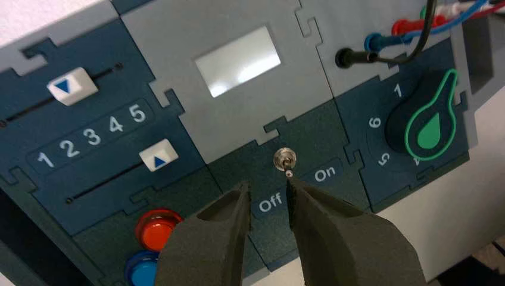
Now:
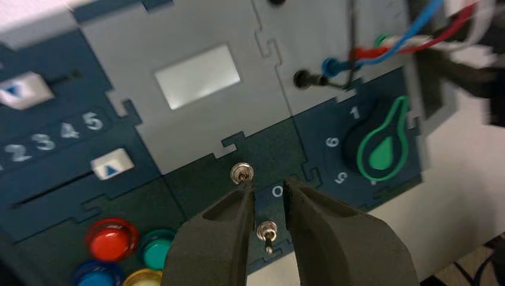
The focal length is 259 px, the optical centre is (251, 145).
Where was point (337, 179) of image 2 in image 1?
[380, 160]
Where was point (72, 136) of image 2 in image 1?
[118, 129]
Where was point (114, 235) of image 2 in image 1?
[162, 225]
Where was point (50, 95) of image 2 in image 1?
[95, 89]
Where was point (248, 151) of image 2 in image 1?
[290, 136]
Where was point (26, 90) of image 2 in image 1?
[72, 84]
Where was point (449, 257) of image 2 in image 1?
[487, 237]
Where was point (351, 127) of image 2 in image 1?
[395, 105]
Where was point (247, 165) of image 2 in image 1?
[290, 150]
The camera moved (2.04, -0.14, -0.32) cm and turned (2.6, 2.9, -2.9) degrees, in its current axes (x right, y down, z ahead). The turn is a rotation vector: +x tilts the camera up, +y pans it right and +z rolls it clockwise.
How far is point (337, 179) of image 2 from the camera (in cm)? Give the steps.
Match in image 1: (380, 160)
Lens distortion: small
Corrected for the turn = (380, 160) rotated by (-2.6, -2.9, 2.9) degrees = (363, 177)
Parallax in x = 363 − 337 = 26 px
Pixels from centre = 363 − 251 = 112 px
Depth = (focal length × move right − pixels from centre × move ahead) / parallax = (259 × 2.04 − 112 × (-0.32)) / 26 = (528.36 − (-35.84)) / 26 = 564.2 / 26 = 21.7 cm
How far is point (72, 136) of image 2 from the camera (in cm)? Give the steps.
Match in image 1: (118, 129)
Lens distortion: small
Corrected for the turn = (118, 129) rotated by (-2.6, -2.9, 2.9) degrees = (102, 133)
Parallax in x = 102 − 72 = 30 px
Pixels from centre = 102 − 251 = -149 px
Depth = (focal length × move right − pixels from centre × move ahead) / parallax = (259 × 2.04 − (-149) × (-0.32)) / 30 = (528.36 − 47.68) / 30 = 480.68 / 30 = 16.0 cm
